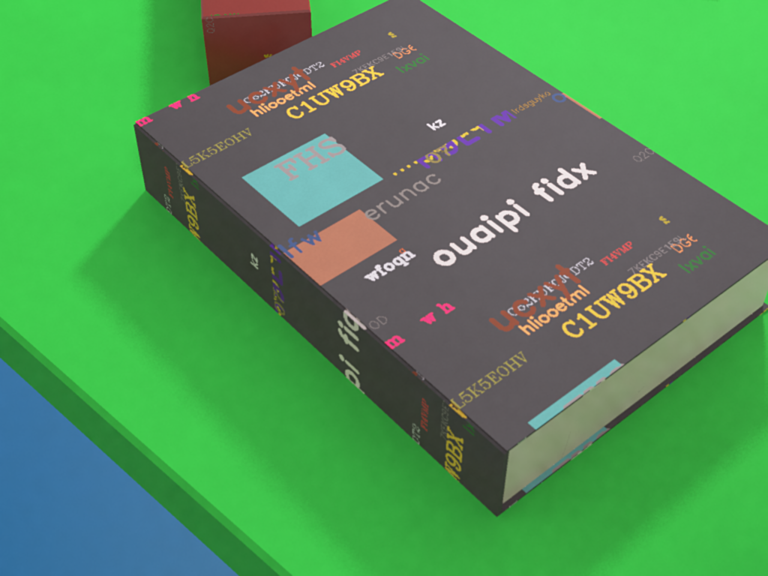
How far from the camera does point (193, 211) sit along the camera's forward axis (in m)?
0.466

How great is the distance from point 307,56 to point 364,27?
3.1 centimetres

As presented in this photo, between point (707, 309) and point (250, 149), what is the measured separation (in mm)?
175

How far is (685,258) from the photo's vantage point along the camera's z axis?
421 millimetres

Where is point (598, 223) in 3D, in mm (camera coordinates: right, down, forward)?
(75, -23, 433)

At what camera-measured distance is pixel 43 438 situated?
49.93 inches

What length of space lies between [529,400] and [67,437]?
97.2 cm

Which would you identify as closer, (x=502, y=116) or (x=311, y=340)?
(x=311, y=340)

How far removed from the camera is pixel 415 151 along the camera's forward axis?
459 millimetres

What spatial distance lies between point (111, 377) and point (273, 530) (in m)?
0.086

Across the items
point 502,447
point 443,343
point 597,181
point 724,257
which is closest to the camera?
point 502,447

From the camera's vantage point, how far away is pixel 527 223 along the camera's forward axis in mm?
433

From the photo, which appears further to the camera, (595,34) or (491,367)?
(595,34)

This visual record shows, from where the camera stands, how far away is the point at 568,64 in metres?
0.555

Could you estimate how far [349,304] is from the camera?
406mm

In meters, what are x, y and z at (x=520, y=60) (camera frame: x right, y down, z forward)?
(0.062, -0.103, 0.557)

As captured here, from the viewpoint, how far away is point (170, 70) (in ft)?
1.807
